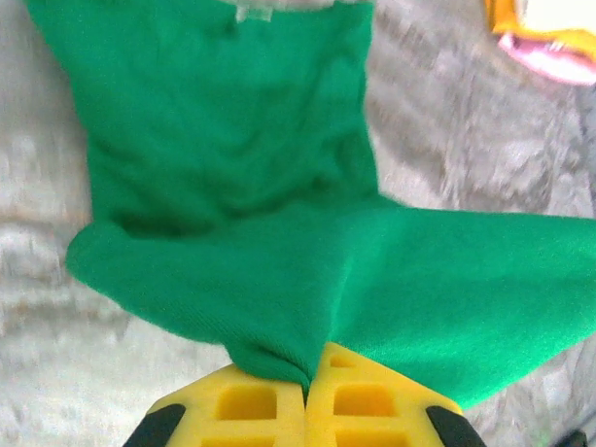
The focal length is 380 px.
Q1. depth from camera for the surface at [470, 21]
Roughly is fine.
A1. 46 cm

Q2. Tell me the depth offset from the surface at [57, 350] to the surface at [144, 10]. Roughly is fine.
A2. 3 cm

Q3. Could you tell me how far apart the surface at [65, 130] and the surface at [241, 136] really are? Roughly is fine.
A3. 10 cm

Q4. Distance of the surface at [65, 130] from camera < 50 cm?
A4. yes

